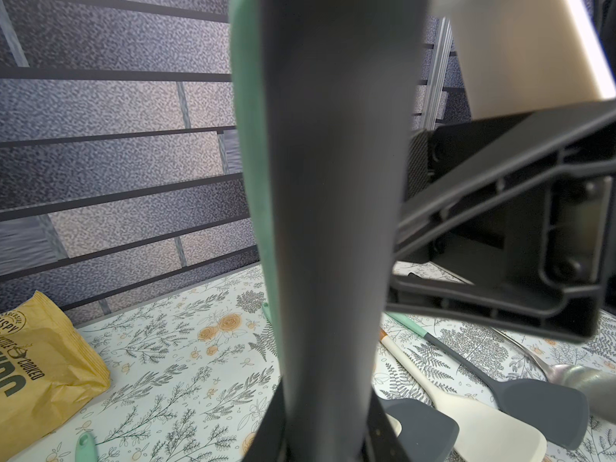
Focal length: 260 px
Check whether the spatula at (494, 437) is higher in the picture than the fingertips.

No.

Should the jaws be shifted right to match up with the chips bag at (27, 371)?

no

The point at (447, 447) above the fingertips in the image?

No.

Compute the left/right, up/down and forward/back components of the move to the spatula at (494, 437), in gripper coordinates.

The TCP reaches the spatula at (494, 437) after a tool-frame translation of 214 mm to the right, 269 mm down and 114 mm forward.

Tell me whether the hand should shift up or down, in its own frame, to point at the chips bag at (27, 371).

To aim directly at the chips bag at (27, 371), the end effector must shift, in its own frame, down.

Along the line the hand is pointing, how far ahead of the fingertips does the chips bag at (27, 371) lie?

Still 153 mm.

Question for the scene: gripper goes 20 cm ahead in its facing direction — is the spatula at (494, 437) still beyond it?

no

